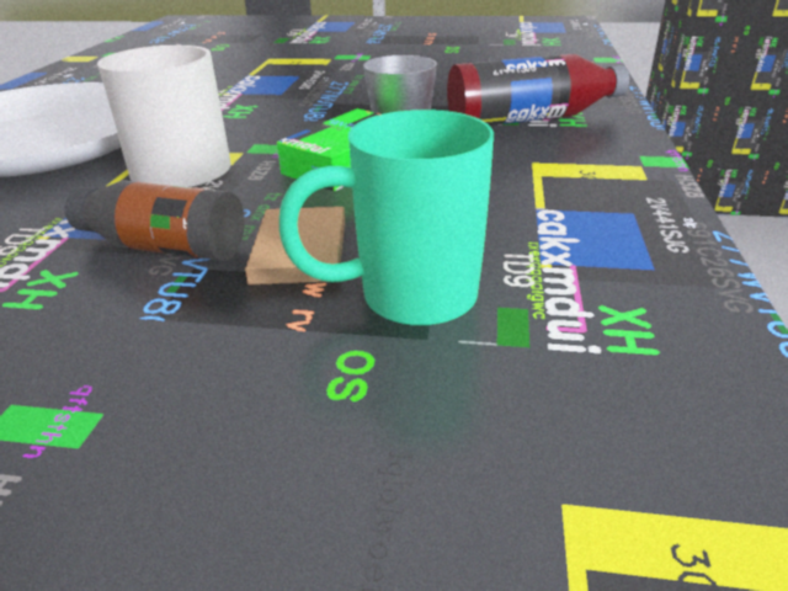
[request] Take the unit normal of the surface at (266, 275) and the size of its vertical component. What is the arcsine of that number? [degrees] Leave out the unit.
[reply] 1
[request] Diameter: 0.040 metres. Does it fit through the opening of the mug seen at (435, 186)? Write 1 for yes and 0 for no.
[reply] 1
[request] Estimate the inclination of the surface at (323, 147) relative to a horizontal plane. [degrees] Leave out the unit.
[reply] 1
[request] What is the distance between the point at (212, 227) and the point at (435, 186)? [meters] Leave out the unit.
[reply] 0.158
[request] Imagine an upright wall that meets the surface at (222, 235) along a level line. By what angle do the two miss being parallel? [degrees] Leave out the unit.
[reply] 0
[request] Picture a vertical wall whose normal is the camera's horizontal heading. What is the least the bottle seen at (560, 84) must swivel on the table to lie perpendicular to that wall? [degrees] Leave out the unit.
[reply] 78
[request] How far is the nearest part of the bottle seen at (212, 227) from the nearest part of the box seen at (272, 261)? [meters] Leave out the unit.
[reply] 0.011
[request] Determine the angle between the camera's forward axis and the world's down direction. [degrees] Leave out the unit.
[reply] 56
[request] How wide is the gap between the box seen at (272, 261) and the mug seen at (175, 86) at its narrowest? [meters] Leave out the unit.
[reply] 0.101
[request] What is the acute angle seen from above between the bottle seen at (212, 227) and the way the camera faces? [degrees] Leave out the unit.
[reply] 73
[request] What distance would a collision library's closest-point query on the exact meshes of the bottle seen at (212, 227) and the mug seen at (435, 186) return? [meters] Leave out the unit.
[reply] 0.072
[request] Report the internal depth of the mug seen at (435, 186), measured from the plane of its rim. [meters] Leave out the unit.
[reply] 0.092
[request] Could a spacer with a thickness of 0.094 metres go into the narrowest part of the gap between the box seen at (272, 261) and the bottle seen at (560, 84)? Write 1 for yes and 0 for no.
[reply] 1
